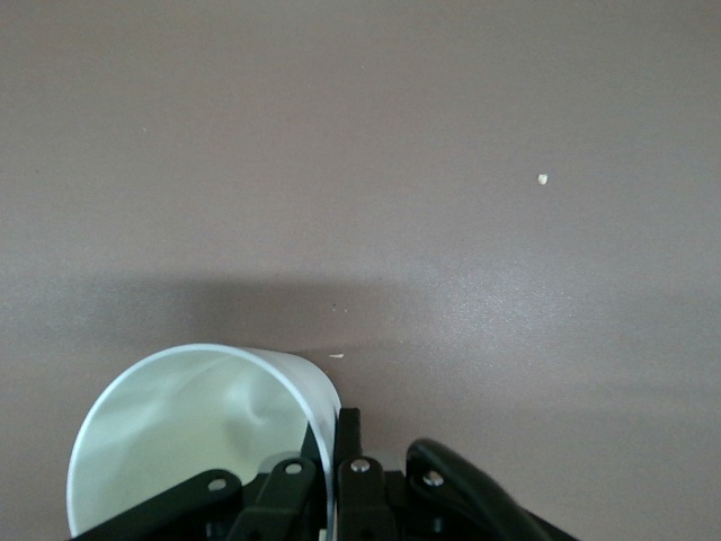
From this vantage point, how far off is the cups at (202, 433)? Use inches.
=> It's roughly 7.0 inches from the lens.
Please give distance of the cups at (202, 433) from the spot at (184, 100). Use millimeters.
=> 153 millimeters
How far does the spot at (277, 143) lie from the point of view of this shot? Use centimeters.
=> 20.6 centimeters.
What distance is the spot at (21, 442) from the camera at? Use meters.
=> Approximately 0.195 meters.
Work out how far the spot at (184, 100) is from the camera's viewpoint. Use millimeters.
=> Roughly 208 millimeters from the viewpoint.
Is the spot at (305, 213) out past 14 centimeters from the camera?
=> Yes
